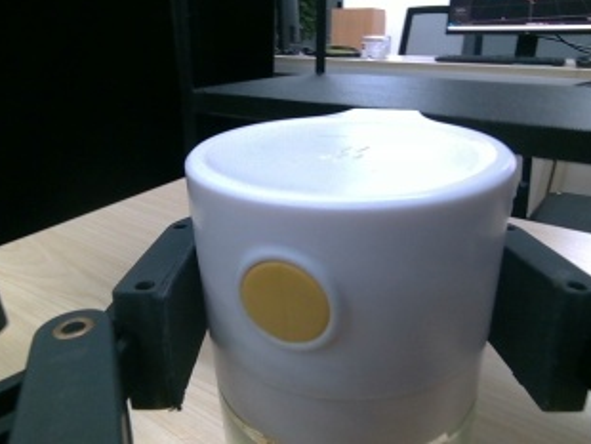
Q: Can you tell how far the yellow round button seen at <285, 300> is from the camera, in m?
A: Close to 0.062 meters.
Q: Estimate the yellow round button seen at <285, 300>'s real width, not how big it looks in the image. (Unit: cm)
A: It measures about 1.4 centimeters.
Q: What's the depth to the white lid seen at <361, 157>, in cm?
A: Depth: 7.2 centimeters.
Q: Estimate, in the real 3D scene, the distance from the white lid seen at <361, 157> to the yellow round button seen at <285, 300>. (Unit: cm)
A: About 2.8 centimeters.
